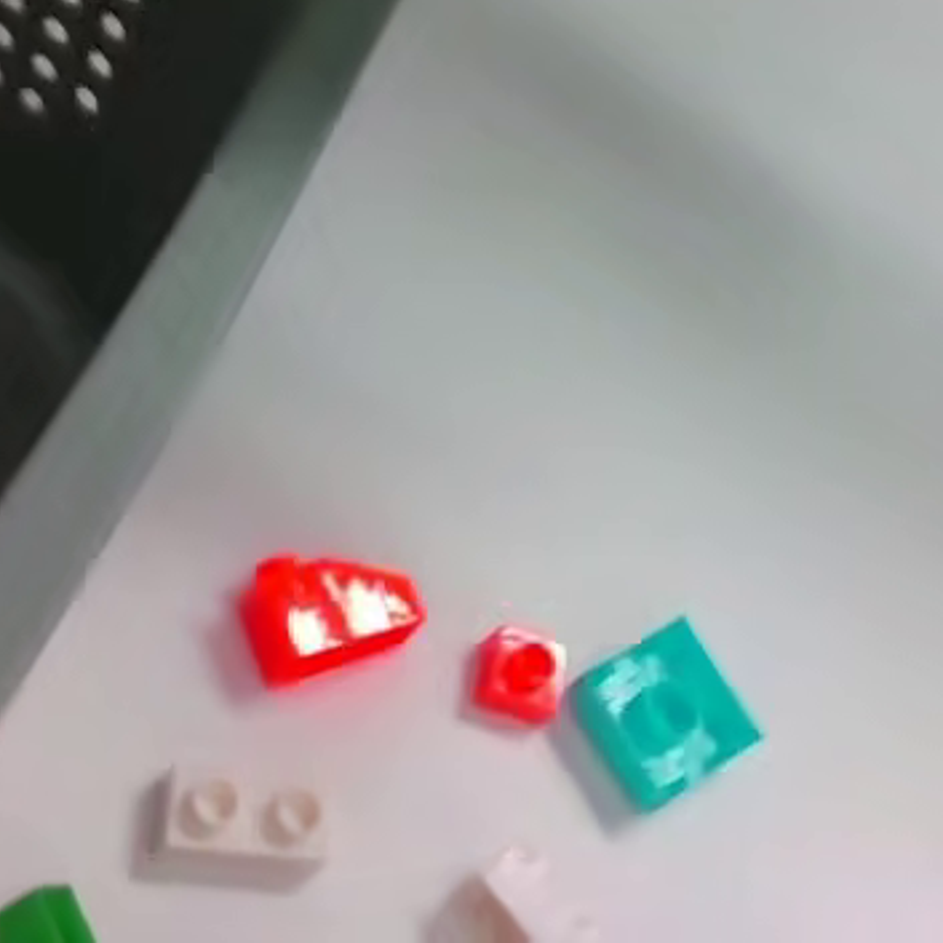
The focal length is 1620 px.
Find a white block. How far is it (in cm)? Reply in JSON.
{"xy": [225, 824], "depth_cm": 29.7}
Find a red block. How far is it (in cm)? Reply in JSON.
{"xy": [319, 615], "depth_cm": 32.6}
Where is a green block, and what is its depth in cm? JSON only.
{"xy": [658, 709], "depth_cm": 35.2}
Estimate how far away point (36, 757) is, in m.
0.30
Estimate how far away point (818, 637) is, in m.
0.39
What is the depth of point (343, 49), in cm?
18.7
